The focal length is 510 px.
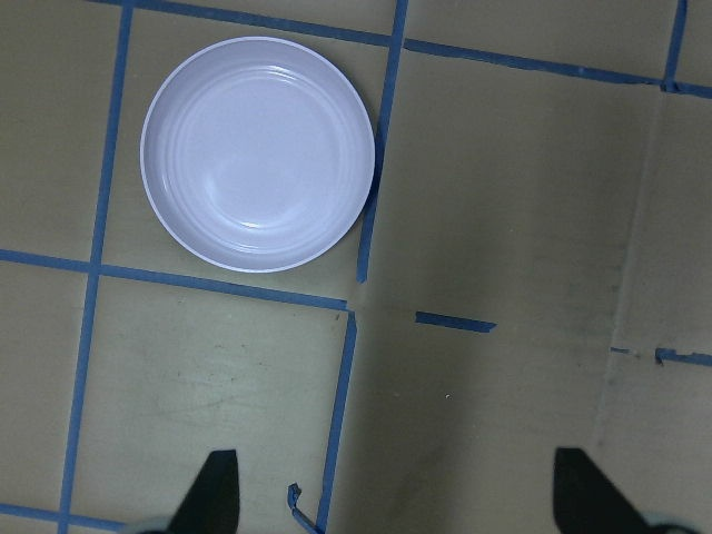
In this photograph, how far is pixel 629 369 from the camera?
0.48 m

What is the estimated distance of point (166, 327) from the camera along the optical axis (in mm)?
476

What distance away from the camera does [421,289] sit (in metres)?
0.47

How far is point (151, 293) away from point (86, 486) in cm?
19.7

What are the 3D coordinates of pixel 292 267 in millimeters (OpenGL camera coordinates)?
(-60, -1, -445)

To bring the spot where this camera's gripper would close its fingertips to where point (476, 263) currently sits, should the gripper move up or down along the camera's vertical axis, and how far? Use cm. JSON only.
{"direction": "up", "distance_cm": 6.1}

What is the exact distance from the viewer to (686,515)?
1.597 ft

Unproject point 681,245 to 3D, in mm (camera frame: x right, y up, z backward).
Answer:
(294, 19, -471)

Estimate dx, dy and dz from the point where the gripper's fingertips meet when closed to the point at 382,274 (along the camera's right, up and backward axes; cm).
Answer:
(0.8, 5.1, -31.2)

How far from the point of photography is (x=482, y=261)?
0.47 metres

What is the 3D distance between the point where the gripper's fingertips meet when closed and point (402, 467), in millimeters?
350

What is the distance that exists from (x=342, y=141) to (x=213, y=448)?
1.010ft

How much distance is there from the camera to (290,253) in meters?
0.46

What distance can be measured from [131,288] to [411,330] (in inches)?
10.24

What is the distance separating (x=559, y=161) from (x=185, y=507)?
440mm

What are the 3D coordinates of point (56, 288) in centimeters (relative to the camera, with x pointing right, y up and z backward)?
(-28.1, -2.1, -47.3)

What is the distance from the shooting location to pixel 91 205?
0.47 metres

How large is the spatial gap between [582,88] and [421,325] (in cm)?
25.8

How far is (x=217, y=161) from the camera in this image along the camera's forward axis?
0.46 meters

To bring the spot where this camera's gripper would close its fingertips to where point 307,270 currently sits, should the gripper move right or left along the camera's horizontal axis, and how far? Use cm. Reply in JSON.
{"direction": "left", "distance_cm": 6.1}

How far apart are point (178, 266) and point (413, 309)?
0.719ft

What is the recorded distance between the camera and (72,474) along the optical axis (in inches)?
19.08
